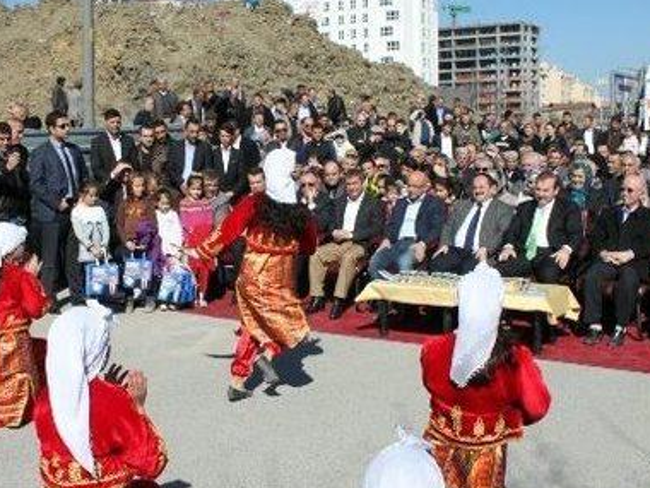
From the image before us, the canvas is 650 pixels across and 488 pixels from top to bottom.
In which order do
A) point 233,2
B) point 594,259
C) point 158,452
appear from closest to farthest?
point 158,452 → point 594,259 → point 233,2

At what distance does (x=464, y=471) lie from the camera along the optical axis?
3.81 metres

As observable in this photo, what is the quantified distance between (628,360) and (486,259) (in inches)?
73.2

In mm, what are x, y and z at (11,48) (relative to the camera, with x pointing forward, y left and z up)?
(53614, 17868, 11100)

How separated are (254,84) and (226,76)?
5.47ft

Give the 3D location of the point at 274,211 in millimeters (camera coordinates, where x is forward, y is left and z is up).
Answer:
(6973, 373, 239)

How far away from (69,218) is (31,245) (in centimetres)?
56

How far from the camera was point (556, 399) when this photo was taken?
7.21 m

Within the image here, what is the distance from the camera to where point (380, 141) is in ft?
53.4

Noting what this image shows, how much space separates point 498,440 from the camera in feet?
12.5

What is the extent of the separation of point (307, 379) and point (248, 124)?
36.0 ft

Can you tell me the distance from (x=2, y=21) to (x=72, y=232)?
2049 inches

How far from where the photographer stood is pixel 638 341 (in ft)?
29.7

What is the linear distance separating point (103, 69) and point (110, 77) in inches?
24.9

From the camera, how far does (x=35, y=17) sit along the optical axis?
56.4 m

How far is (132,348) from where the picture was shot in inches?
351

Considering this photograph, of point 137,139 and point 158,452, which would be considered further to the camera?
point 137,139

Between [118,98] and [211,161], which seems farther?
[118,98]

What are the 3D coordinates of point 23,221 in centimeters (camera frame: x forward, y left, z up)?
(1060, 341, 25)

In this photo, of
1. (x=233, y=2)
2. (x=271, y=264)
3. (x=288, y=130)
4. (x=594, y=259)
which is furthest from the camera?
(x=233, y=2)

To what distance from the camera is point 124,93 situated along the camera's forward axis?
1902 inches

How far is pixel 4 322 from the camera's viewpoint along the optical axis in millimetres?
6516

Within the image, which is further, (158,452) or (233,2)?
(233,2)
